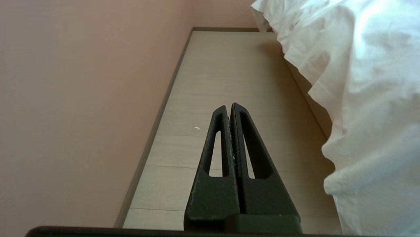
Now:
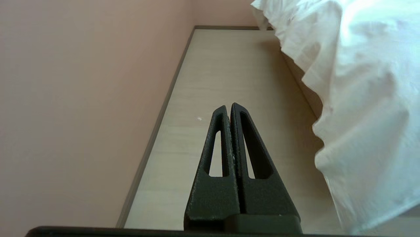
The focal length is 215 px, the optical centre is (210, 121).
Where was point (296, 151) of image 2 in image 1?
[299, 164]
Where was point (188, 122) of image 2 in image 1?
[185, 132]
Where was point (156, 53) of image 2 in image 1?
[151, 59]
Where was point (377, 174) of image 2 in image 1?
[400, 209]
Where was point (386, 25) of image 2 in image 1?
[409, 36]
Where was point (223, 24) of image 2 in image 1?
[222, 25]
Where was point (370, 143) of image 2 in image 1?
[391, 173]
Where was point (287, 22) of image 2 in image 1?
[290, 27]
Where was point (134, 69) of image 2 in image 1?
[125, 79]
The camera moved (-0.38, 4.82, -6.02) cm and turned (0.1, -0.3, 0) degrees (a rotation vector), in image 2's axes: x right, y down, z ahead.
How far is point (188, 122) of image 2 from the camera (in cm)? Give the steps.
Same point in image 1: (185, 132)
Lens distortion: small
Without the rotation = (185, 132) rotated by (-0.1, 0.3, 0) degrees = (186, 132)
Shift in y = 132 - 122 = 10 px
Pixels from centre = 132 - 121 = 11 px
Depth = (focal length * move down - pixels from centre * move ahead) / shift = (215 * 4.82 - 11 * (-6.02)) / 10 = (1036.3 - (-66.22)) / 10 = 1102.52 / 10 = 110.3 cm
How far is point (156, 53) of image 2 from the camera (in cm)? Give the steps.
Same point in image 1: (151, 59)
Lens distortion: small
Without the rotation = (151, 59) rotated by (-0.1, 0.3, 0) degrees = (152, 59)
Shift in y = 59 - 53 = 6 px, too small to triangulate
Depth ≈ 101.5 cm
